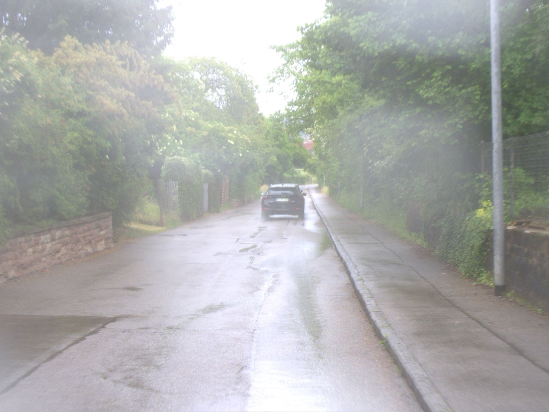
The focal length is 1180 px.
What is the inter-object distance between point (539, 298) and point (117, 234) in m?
13.9

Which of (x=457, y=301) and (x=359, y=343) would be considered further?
(x=457, y=301)

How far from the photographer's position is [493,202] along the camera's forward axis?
16859mm

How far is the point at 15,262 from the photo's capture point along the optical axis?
1712 cm

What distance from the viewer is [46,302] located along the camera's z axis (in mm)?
15289

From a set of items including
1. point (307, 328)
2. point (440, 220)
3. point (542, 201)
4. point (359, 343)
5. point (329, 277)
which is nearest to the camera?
point (359, 343)

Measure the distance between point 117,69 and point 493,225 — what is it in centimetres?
898

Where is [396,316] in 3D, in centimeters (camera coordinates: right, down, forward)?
(131, 118, 1268)

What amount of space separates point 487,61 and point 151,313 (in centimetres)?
639

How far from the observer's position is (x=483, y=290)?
15.4 meters

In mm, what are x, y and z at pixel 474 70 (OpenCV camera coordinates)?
(2987, -2001, 17597)

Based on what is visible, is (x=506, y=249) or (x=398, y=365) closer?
(x=398, y=365)

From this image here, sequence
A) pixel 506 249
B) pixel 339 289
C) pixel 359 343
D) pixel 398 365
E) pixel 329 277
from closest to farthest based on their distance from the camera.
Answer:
1. pixel 398 365
2. pixel 359 343
3. pixel 506 249
4. pixel 339 289
5. pixel 329 277

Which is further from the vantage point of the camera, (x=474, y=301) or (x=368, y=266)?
(x=368, y=266)

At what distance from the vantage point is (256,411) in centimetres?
806

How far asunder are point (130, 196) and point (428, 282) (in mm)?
11852

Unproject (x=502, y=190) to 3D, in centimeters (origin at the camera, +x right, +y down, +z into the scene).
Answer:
(327, -22, 1695)

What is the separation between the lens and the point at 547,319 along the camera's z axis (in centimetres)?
1201

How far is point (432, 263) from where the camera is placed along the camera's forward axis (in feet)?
67.2

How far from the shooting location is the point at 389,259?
21785 millimetres

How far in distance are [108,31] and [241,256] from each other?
558cm

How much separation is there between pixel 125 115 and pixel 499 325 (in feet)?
38.0

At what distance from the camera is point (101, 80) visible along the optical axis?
22.4 meters
